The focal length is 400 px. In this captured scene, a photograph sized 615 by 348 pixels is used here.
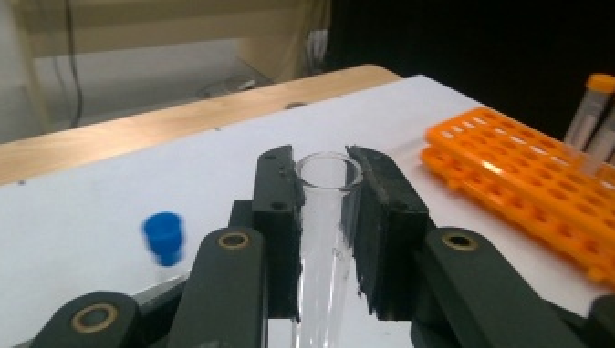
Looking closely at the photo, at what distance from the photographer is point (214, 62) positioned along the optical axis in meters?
2.15

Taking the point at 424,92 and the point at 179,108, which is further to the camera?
the point at 424,92

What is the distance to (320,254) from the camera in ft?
0.31

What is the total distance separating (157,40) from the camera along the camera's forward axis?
60.03 inches

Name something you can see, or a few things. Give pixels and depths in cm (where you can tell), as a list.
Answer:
- blue-capped tube (163, 235): 15.3 cm
- clear tube (323, 257)

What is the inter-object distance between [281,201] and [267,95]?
0.52m

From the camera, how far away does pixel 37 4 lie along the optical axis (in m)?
1.21

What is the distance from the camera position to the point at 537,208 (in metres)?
0.38

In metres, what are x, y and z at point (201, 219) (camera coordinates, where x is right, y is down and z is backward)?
(-0.091, 0.039, -0.334)

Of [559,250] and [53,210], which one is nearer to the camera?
[53,210]

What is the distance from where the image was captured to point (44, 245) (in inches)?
11.20

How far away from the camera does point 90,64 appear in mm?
1874

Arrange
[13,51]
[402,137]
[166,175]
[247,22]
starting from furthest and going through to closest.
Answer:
[13,51]
[247,22]
[402,137]
[166,175]

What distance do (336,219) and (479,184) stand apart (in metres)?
0.35

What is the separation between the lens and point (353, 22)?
145.9cm

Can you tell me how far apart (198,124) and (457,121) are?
0.30 meters

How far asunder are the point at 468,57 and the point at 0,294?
1.28 metres

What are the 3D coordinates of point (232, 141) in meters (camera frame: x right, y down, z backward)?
(-0.084, -0.037, -0.437)
